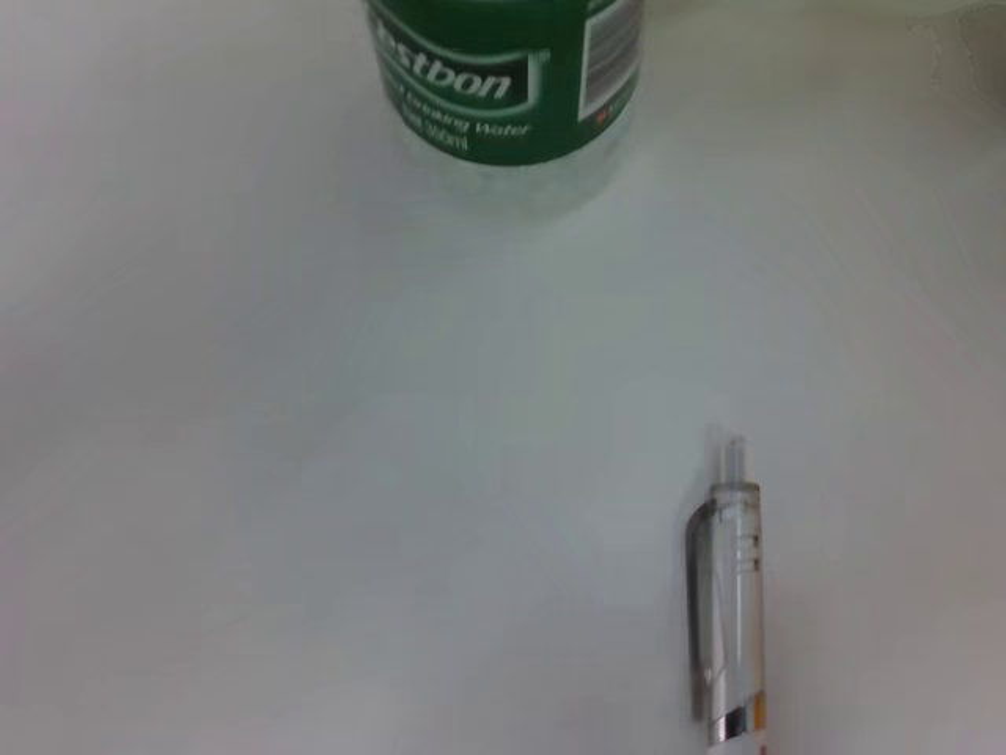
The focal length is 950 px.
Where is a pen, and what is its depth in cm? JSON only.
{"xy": [725, 527], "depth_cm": 21.1}
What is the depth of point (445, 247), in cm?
23.6
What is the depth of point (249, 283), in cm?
23.4
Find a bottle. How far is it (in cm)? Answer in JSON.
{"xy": [508, 93], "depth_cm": 18.7}
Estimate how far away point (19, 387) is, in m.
0.227
